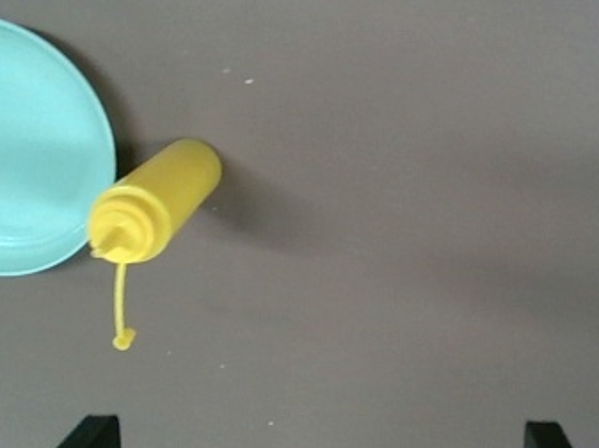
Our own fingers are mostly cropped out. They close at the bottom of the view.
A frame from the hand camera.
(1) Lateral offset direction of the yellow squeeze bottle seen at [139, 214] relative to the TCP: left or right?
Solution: Left.
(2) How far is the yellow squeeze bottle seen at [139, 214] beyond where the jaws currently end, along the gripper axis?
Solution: Approx. 22.6 cm.
